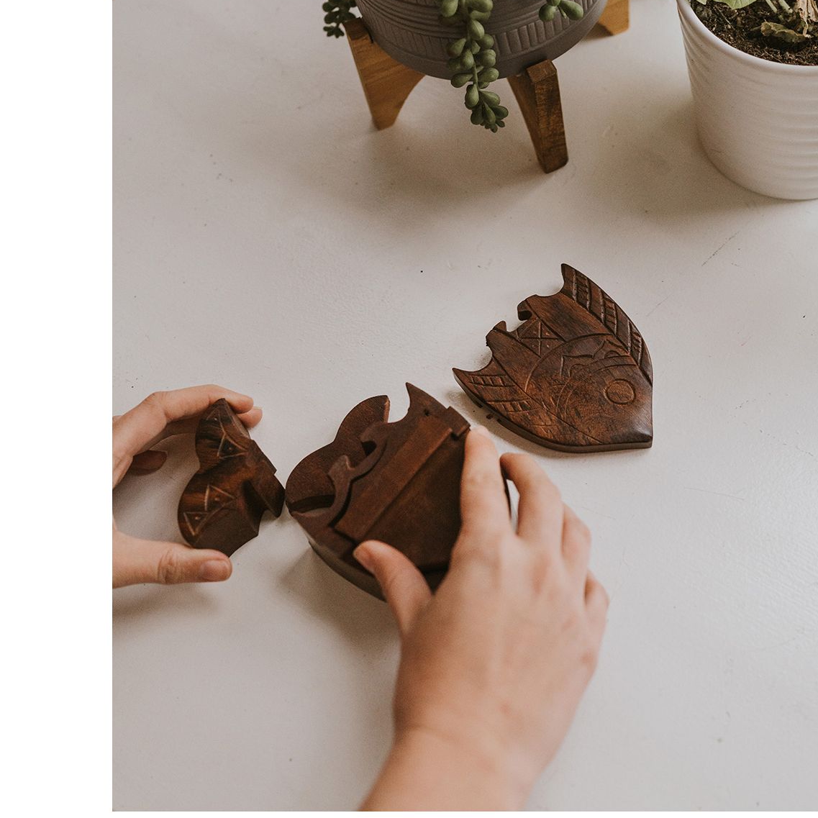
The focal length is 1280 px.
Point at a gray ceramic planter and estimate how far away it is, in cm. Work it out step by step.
Position in the image: (507, 24)
Opposite edges: (365, 24), (592, 24)
Apparent size = 592 - 365 = 227 px
Physical size ~ 11.8 cm
Distance from the camera = focal length * physical size / apparent size = 1280 * 11.8 / 227 = 66.5 cm
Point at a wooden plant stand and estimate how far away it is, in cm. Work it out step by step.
Position in the image: (526, 83)
Opposite edges: (362, 83), (628, 26)
Apparent size = sqrt((628 - 362)**2 + (83 - 26)**2) = 272 px
Physical size ~ 15.6 cm
Distance from the camera = focal length * physical size / apparent size = 1280 * 15.6 / 272 = 73.4 cm
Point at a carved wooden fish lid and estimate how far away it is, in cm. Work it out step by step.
Position in the image: (567, 373)
Opposite edges: (486, 340), (651, 404)
Apparent size = sqrt((651 - 486)**2 + (404 - 340)**2) = 177 px
Physical size ~ 9.1 cm
Distance from the camera = focal length * physical size / apparent size = 1280 * 9.1 / 177 = 65.8 cm
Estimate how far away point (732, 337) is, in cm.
67.8
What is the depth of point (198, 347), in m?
0.708
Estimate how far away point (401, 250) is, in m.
0.726
